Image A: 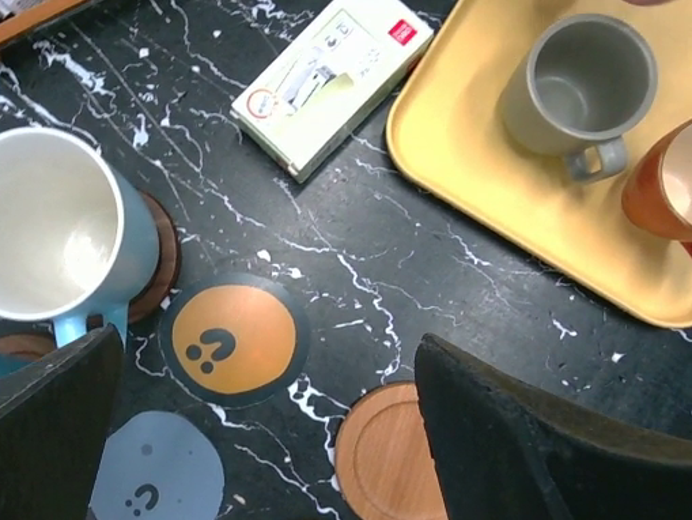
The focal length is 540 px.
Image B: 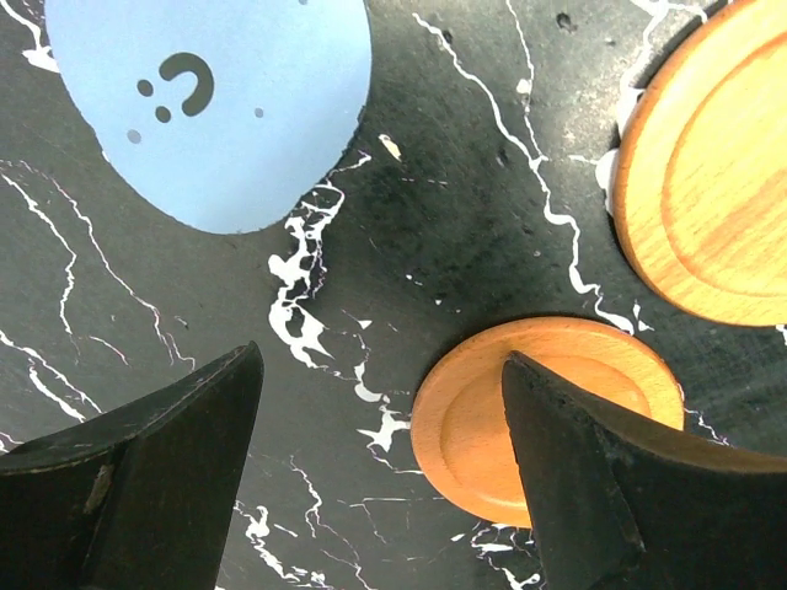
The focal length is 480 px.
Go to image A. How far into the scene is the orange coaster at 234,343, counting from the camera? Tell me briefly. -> It's 324 millimetres away.
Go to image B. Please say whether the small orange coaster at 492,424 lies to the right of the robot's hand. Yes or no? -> yes
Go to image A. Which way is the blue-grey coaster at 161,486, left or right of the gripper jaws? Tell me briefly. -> The blue-grey coaster at 161,486? left.
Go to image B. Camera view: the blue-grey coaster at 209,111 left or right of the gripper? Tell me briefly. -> Left for the blue-grey coaster at 209,111.
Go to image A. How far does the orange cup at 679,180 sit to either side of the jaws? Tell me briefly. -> About 205 millimetres to the right, I think.
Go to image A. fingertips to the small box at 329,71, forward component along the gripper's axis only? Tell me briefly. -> About 199 millimetres along the axis.
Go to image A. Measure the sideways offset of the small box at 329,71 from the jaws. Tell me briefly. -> My estimate is 33 millimetres to the right.
